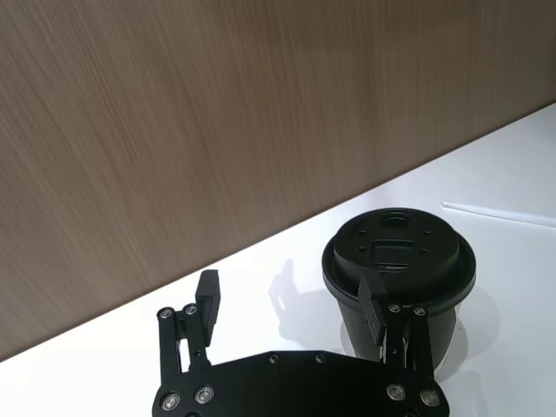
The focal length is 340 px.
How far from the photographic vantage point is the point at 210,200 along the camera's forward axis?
0.373m

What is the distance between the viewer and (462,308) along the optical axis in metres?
0.274

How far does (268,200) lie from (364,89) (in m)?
0.176

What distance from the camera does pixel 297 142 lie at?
39.4 cm

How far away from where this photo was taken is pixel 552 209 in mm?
362

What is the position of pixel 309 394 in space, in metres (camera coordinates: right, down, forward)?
(0.010, 0.056, 0.104)

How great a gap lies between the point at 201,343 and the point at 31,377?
0.276 metres

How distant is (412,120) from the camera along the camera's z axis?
1.515ft

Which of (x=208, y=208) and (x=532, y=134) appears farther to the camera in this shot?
(x=532, y=134)

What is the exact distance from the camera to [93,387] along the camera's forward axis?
11.36 inches

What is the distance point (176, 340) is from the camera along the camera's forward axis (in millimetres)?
141

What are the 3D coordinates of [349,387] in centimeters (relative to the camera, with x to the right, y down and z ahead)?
(2.3, 5.5, 10.6)

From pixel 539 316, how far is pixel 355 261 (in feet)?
0.587

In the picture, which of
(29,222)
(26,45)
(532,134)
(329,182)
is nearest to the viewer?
(26,45)

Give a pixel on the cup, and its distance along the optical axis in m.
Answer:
(399, 257), 0.184 m

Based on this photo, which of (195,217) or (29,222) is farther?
(195,217)

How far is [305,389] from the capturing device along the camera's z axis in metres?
0.106
